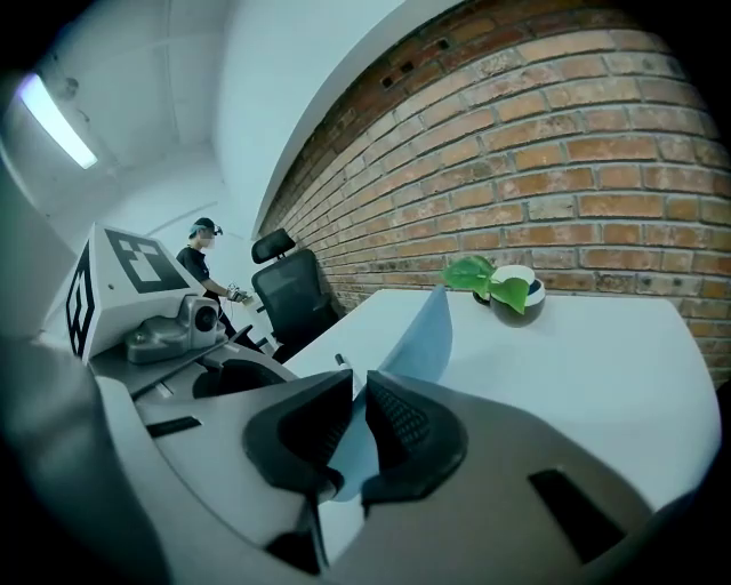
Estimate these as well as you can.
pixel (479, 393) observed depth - 18.2cm
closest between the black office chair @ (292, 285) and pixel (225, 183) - the black office chair @ (292, 285)
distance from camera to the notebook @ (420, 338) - 14.1cm
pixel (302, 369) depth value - 37.3cm
